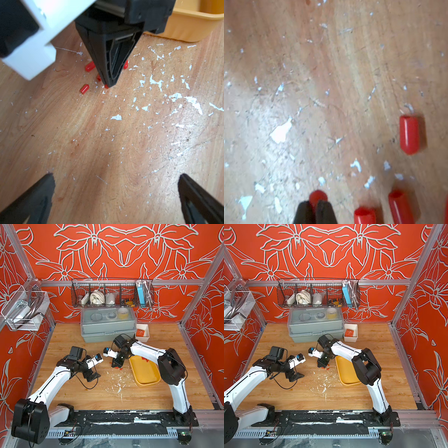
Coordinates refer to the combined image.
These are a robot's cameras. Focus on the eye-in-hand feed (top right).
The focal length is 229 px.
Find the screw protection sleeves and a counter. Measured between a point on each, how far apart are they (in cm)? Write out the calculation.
Screw protection sleeves: pixel (408, 135), depth ≈ 11.8 cm
Counter: pixel (248, 29), depth ≈ 15.4 cm
Gap across the image ≈ 11.1 cm
Depth gap = 15.4 − 11.8 = 3.6 cm
Distance = √(gap across the image² + depth gap²) = √(11.1² + 3.6²) = 11.7 cm
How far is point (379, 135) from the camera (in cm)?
12.9
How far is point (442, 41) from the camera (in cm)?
12.0
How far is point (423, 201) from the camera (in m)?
0.123
